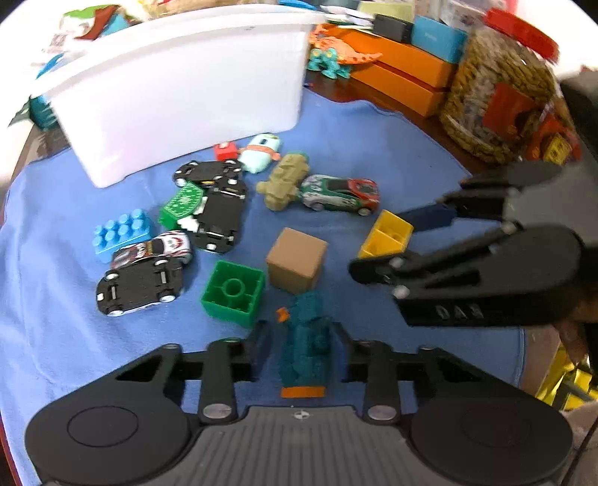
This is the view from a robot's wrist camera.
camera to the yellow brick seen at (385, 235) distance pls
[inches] 6.9 inches.
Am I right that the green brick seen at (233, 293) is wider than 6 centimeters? No.
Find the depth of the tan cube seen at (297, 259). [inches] 6.3 inches.
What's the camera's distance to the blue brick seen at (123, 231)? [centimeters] 17.0 centimeters.
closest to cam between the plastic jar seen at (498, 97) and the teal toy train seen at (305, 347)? The teal toy train.
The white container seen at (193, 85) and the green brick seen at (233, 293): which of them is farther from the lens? The white container.
